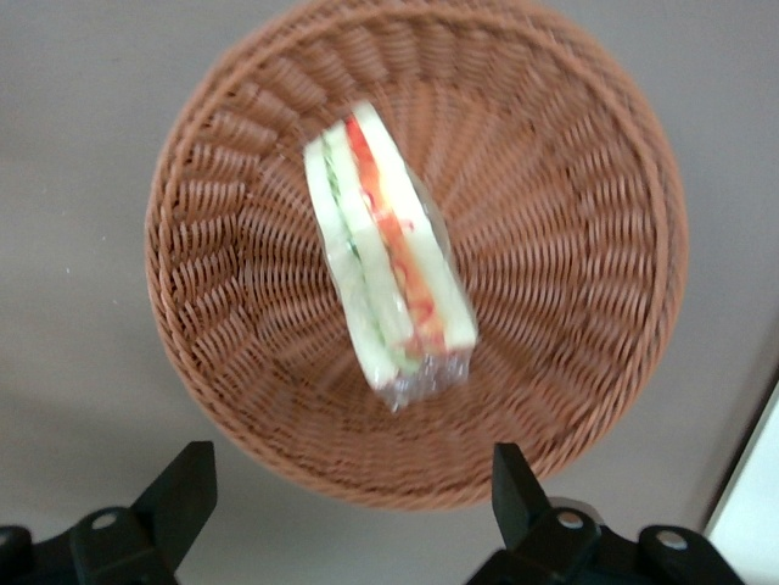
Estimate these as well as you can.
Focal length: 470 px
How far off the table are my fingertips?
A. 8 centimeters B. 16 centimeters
B. 16 centimeters
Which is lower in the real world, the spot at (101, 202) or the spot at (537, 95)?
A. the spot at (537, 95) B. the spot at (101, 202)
B. the spot at (101, 202)
